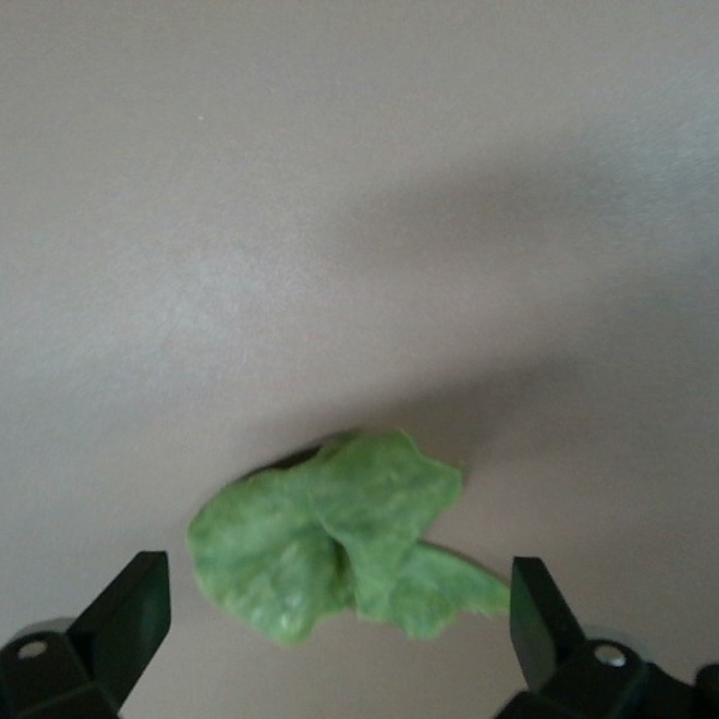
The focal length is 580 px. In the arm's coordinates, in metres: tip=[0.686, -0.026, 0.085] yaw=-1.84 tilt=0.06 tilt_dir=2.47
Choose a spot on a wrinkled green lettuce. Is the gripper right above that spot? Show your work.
Wrinkled green lettuce: pixel (310, 539)
Where the gripper would land: (354, 506)
Error right in the picture ≈ -0.018 m
Error up in the picture ≈ -0.016 m
Picture right, in the arm's axes = (cos(yaw), sin(yaw)) = (cos(-1.84), sin(-1.84)) = (-0.266, -0.964)
Picture up, in the arm's axes = (-sin(yaw), cos(yaw)) = (0.964, -0.266)
Move = error right * picture right + error up * picture up = -0.018 * (-0.266, -0.964) + (-0.016) * (0.964, -0.266) = (-0.011, 0.022) m
New position = tip + move = (0.686, -0.026) + (-0.011, 0.022) = (0.675, -0.004) m
Distance to move = sqrt((-0.011)^2 + 0.022^2) = 0.025 m
Lined up (within 0.02 m)? 0.025 >= 0.02, so no
